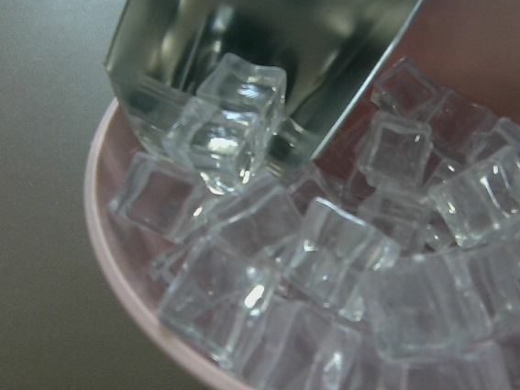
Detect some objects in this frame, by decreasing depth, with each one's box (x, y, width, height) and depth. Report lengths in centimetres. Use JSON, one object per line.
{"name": "clear ice cube", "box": [371, 57, 69, 60], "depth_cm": 21.6}
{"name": "clear ice cube", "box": [284, 198, 116, 123], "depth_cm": 13.9}

